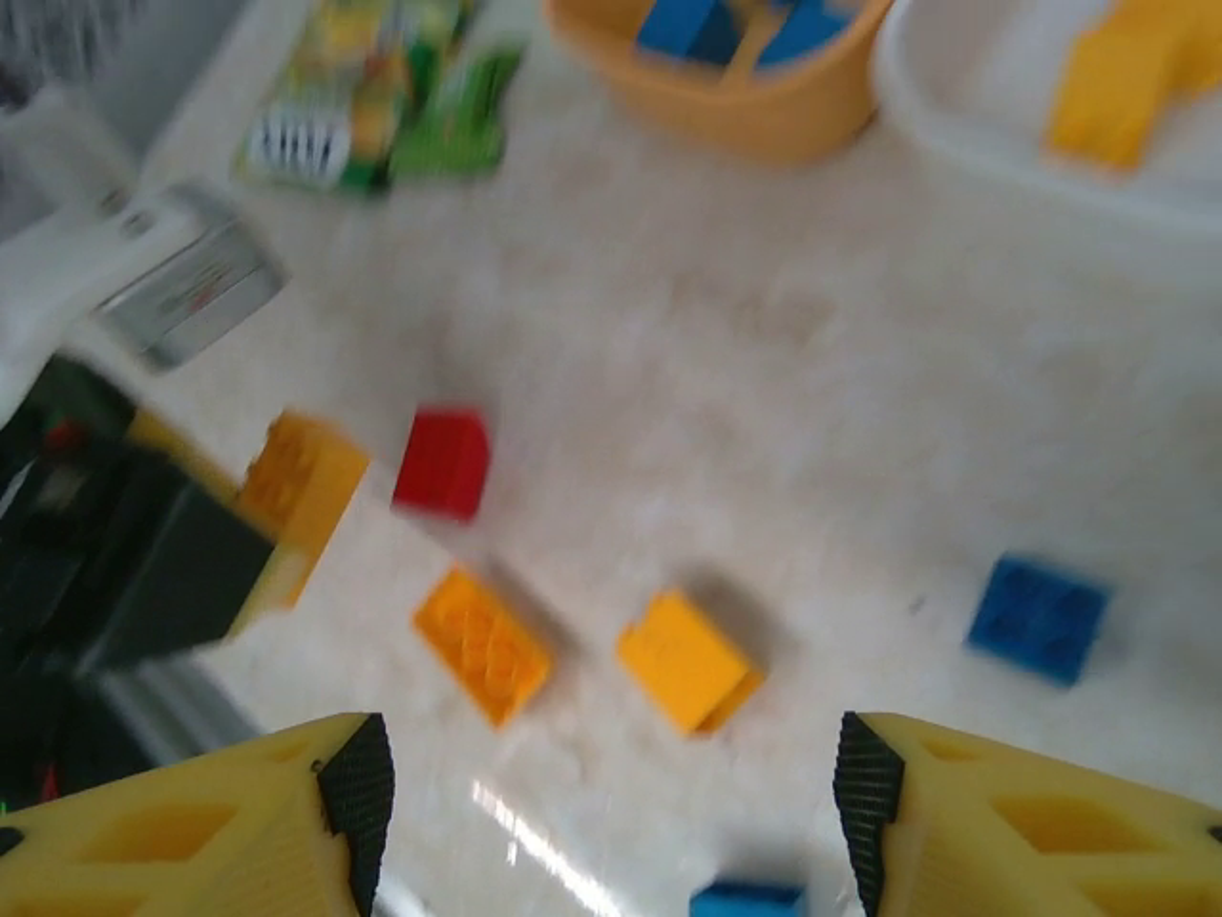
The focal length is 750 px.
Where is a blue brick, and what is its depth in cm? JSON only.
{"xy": [1037, 616], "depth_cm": 22.7}
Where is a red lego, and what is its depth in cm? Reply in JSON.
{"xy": [447, 457], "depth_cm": 32.8}
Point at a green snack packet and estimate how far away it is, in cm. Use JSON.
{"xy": [455, 138], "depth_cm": 40.9}
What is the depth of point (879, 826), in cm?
8.1
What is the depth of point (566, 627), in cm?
30.6
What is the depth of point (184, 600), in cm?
20.6
